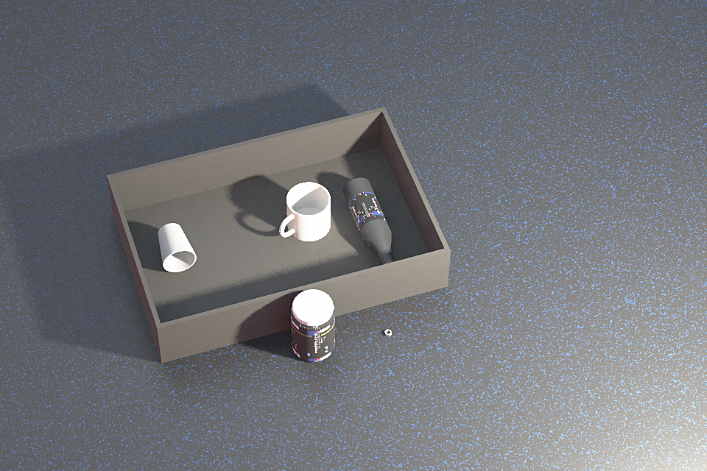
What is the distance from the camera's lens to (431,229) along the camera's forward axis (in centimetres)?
382.5

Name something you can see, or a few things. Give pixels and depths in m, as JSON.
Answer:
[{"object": "mug", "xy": [307, 212], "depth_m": 3.961}, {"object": "bottle", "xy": [369, 218], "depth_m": 3.881}]

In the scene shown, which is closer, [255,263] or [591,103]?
[255,263]

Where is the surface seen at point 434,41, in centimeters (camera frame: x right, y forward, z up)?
(18.1, 427.0, 43.7)

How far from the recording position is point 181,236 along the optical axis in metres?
3.85

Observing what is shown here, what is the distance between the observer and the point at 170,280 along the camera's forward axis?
12.653 feet

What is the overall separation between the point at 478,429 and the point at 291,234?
0.58m

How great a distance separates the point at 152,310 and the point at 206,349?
0.15 m

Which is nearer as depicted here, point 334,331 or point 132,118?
point 334,331

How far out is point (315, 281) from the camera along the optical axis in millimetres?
3857

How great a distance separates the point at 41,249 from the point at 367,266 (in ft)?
2.21

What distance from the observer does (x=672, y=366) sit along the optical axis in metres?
3.74

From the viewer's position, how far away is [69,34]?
14.027 ft

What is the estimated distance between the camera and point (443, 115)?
4136 mm

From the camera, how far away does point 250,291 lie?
3.84 metres

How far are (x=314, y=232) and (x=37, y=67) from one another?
0.79 meters

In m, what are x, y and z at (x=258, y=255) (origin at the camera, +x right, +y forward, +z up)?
(-0.196, 3.896, -0.042)

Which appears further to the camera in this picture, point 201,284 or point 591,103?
point 591,103
